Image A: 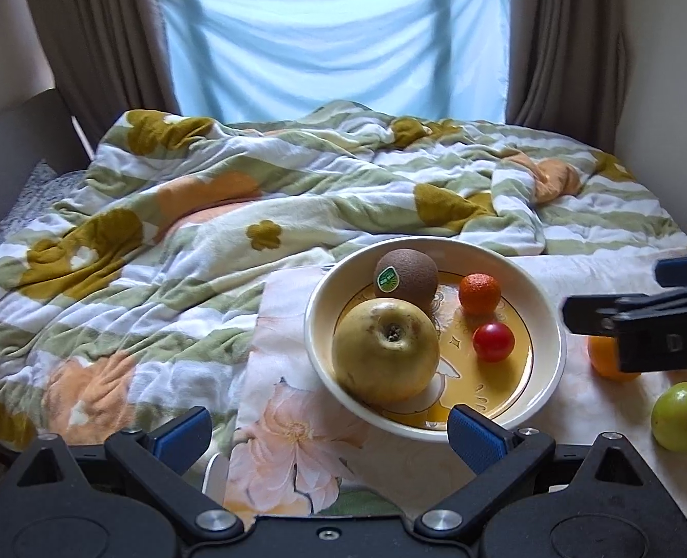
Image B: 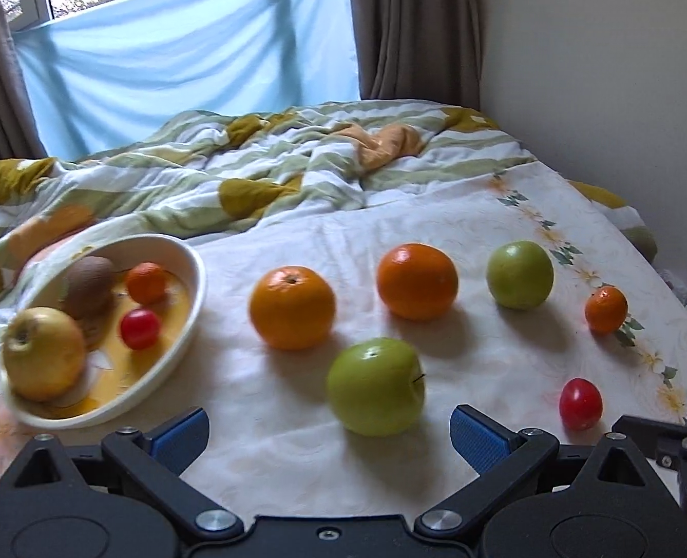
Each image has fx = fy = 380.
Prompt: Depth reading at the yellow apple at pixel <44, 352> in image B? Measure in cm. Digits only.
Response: 20

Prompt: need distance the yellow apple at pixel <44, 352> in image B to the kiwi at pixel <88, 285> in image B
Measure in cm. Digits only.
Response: 8

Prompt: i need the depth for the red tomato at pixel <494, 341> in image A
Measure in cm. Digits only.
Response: 26

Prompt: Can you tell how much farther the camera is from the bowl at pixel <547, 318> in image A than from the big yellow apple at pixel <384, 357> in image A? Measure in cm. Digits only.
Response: 5

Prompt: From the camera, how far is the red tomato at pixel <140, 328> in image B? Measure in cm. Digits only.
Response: 24

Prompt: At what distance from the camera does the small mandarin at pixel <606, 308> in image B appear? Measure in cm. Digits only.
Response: 23

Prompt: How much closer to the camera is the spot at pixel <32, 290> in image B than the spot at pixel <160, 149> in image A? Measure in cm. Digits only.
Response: 29

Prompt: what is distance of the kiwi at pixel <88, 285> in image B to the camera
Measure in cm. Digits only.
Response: 26

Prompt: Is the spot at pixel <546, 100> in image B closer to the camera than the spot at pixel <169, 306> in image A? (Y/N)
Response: N.

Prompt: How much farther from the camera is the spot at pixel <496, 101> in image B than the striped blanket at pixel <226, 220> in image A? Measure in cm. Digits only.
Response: 46

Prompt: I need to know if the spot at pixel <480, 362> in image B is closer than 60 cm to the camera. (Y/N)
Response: Y.

